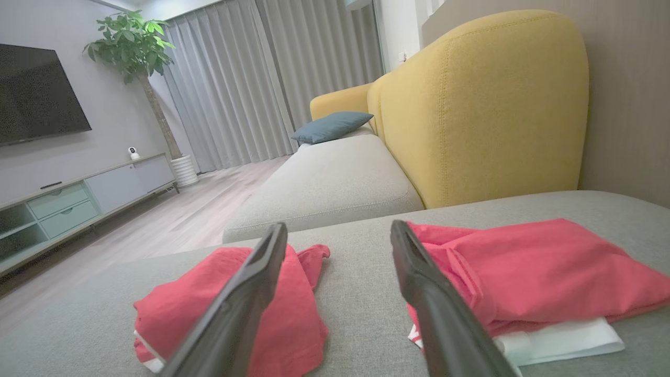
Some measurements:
Tell me the distance from the camera to the point at (x=140, y=57). Use m.
2.83 m.
How far into the scene is the point at (x=207, y=18), counting from the camera? Use m.
3.24 m.
How far is the point at (x=188, y=237) from me, looking through this camera? Use m.
1.63 m.
The point at (x=97, y=266): less than 3 m from camera?
Yes.
Quick one: depth of the point at (x=467, y=155)? Use m.
0.52 m.
